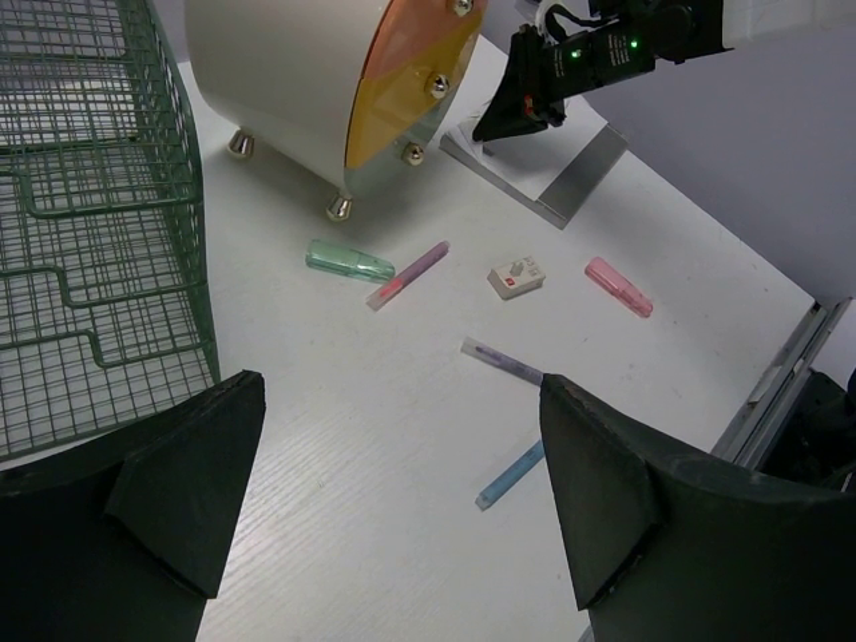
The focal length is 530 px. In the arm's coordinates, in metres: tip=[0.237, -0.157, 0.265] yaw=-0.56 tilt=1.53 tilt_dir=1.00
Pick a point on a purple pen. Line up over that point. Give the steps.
Purple pen: pixel (388, 293)
Where the gripper would land: (305, 573)
Offset right in the picture ≈ 0.044 m
Offset up in the picture ≈ 0.246 m
Picture right, in the arm's axes = (cos(yaw), sin(yaw)) = (cos(-0.56), sin(-0.56)) = (0.847, -0.531)
Picture up, in the arm's axes = (-sin(yaw), cos(yaw)) = (0.531, 0.847)
Move = offset right · picture right + offset up · picture up = 0.044 · (0.847, -0.531) + 0.246 · (0.531, 0.847) = (0.168, 0.185) m
New position = tip + move = (0.237, -0.157) + (0.168, 0.185) = (0.405, 0.028) m
Distance to move = √(0.168² + 0.185²) = 0.250 m
Lined up before moving (within 0.02 m)? 0.250 ≥ 0.02, so no
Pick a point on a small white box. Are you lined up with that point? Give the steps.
Small white box: pixel (518, 277)
Where the gripper would land: (305, 573)
Offset right in the picture ≈ 0.175 m
Offset up in the picture ≈ 0.286 m
Picture right, in the arm's axes = (cos(yaw), sin(yaw)) = (cos(-0.56), sin(-0.56)) = (0.847, -0.531)
Picture up, in the arm's axes = (-sin(yaw), cos(yaw)) = (0.531, 0.847)
Move = offset right · picture right + offset up · picture up = 0.175 · (0.847, -0.531) + 0.286 · (0.531, 0.847) = (0.300, 0.149) m
New position = tip + move = (0.237, -0.157) + (0.300, 0.149) = (0.537, -0.008) m
Distance to move = √(0.300² + 0.149²) = 0.335 m
Lined up (within 0.02 m)? 0.335 ≥ 0.02, so no
